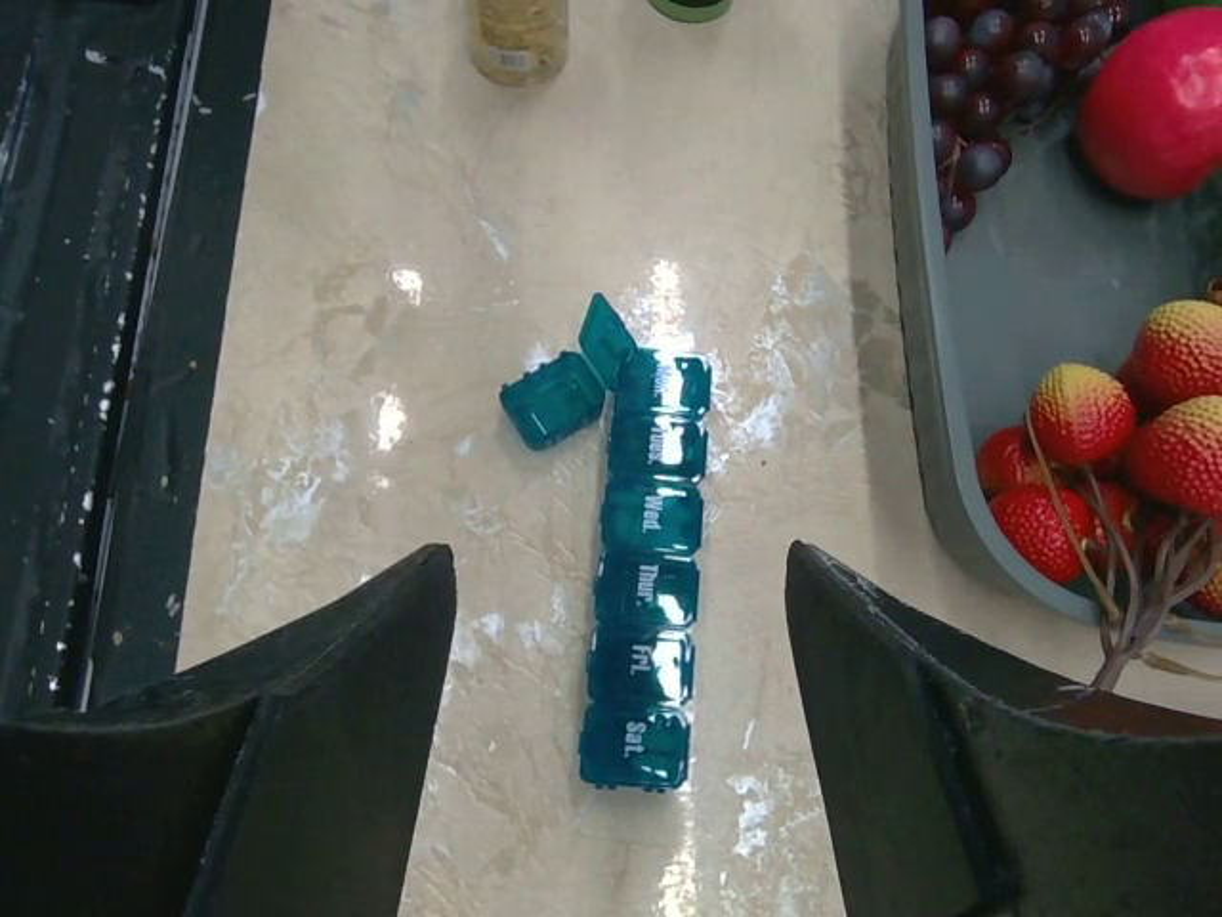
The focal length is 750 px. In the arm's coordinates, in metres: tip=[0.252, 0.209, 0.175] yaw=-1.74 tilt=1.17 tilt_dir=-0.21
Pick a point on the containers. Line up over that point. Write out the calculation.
Containers: at (644, 574)
Spot straight below the gripper: (586, 629)
Gap right in the picture ≈ 0.021 m
Gap up in the picture ≈ 0.019 m
Picture right, in the arm's axes = (cos(yaw), sin(yaw)) = (cos(-1.74), sin(-1.74)) = (-0.168, -0.986)
Picture up, in the arm's axes = (-sin(yaw), cos(yaw)) = (0.986, -0.168)
Move = gap right * picture right + gap up * picture up = 0.021 * (-0.168, -0.986) + 0.019 * (0.986, -0.168) = (0.015, -0.024) m
Target = tip + move = (0.252, 0.209) + (0.015, -0.024) = (0.267, 0.185) m
Length of the move = sqrt(0.015^2 + (-0.024)^2) = 0.028 m
Lined up already (within 0.02 m)? 0.028 >= 0.02, so no
